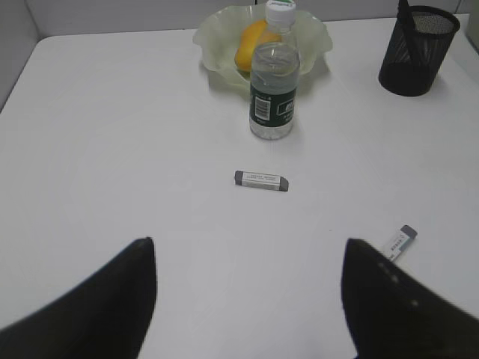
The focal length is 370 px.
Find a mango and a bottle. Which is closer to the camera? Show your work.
Mango: at (251, 34), depth ≈ 57.0 cm
Bottle: at (275, 63), depth ≈ 41.2 cm
Depths: 41.2 < 57.0
Answer: bottle
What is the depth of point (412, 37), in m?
0.486
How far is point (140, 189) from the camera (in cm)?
43.9
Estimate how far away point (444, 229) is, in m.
0.400
